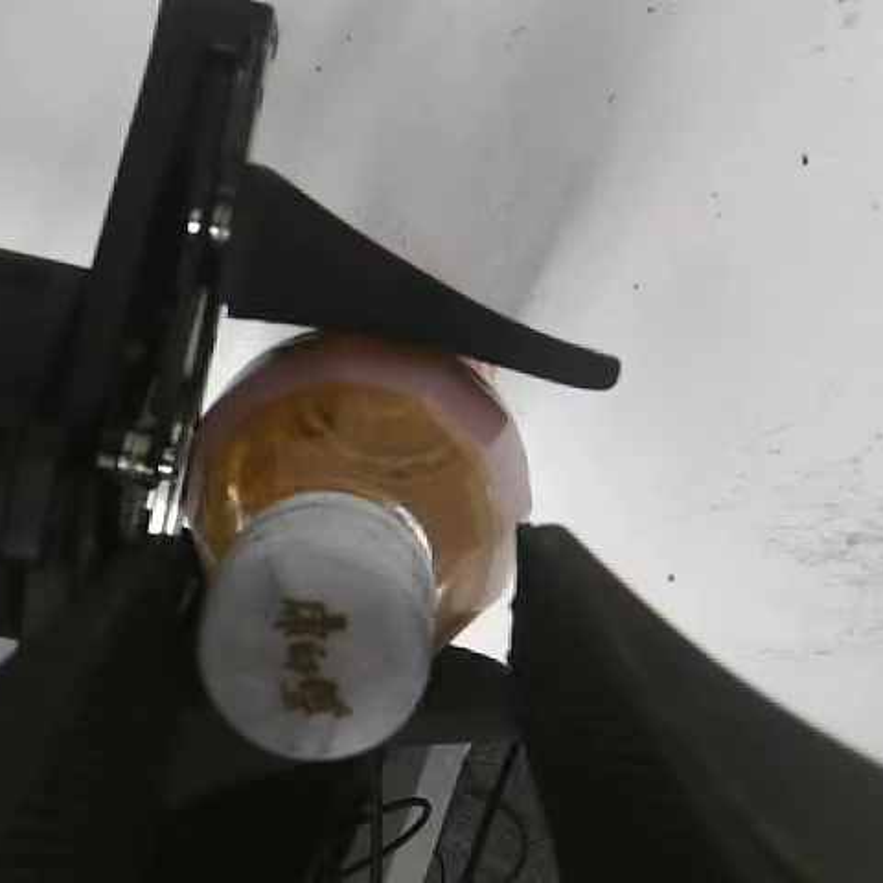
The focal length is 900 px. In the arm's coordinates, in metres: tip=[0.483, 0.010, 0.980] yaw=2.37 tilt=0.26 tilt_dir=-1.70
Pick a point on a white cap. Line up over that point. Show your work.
White cap: pixel (319, 611)
Spot straight below the gripper: (348, 597)
Gap right in the picture ≈ -0.001 m
Gap up in the picture ≈ 0.004 m
Picture right, in the arm's axes = (cos(yaw), sin(yaw)) = (cos(2.37), sin(2.37)) = (-0.717, 0.697)
Picture up, in the arm's axes = (-sin(yaw), cos(yaw)) = (-0.697, -0.717)
Move = gap right * picture right + gap up * picture up = -0.001 * (-0.717, 0.697) + 0.004 * (-0.697, -0.717) = (-0.002, -0.004) m
Goal = tip + move = (0.483, 0.010) + (-0.002, -0.004) = (0.481, 0.006) m
Distance to move = sqrt((-0.002)^2 + (-0.004)^2) = 0.004 m
Lined up to begin with (within 0.02 m)? 0.004 < 0.02, so yes
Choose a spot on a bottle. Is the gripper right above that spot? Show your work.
Bottle: pixel (359, 473)
Spot straight below the gripper: (348, 597)
Gap right in the picture ≈ -0.002 m
Gap up in the picture ≈ 0.011 m
Picture right, in the arm's axes = (cos(yaw), sin(yaw)) = (cos(2.37), sin(2.37)) = (-0.717, 0.697)
Picture up, in the arm's axes = (-sin(yaw), cos(yaw)) = (-0.697, -0.717)
Move = gap right * picture right + gap up * picture up = -0.002 * (-0.717, 0.697) + 0.011 * (-0.697, -0.717) = (-0.006, -0.009) m
Goal = tip + move = (0.483, 0.010) + (-0.006, -0.009) = (0.477, 0.001) m
Distance to move = sqrt((-0.006)^2 + (-0.009)^2) = 0.011 m
Lined up (within 0.02 m)? 0.011 < 0.02, so yes
